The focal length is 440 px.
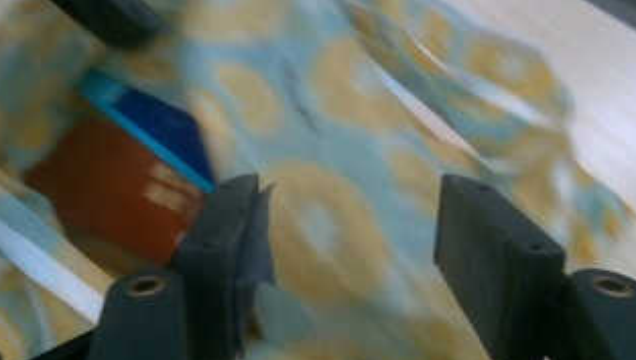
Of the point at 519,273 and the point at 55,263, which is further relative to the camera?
the point at 55,263

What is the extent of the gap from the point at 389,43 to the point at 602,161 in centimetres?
15.2

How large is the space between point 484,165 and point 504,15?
16.0 cm

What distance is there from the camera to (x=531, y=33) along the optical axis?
33.5cm

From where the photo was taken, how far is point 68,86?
0.712ft

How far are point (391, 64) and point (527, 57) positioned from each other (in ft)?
0.333

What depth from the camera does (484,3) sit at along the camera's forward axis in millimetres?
353

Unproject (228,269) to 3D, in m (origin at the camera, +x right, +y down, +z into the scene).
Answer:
(-0.014, 0.014, 0.069)

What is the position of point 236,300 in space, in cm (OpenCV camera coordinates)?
(-1.3, 2.0, 7.2)

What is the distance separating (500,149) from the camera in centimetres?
26.2

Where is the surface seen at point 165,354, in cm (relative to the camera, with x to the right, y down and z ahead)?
(-1.8, 2.1, 5.3)

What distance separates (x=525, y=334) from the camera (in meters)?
0.073

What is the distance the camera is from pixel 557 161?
25.2 centimetres

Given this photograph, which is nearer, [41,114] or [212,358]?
[212,358]

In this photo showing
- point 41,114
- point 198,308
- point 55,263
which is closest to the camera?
point 198,308

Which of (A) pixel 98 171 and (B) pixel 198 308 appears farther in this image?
(A) pixel 98 171

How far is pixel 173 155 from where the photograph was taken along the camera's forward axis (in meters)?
0.209

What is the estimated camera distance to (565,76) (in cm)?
31.3

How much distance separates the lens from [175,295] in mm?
63

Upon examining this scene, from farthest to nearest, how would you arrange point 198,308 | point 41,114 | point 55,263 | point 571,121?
1. point 571,121
2. point 41,114
3. point 55,263
4. point 198,308

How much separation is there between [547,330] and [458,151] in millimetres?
197

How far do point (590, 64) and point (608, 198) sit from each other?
0.121 m

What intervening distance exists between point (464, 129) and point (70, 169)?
22.0 centimetres
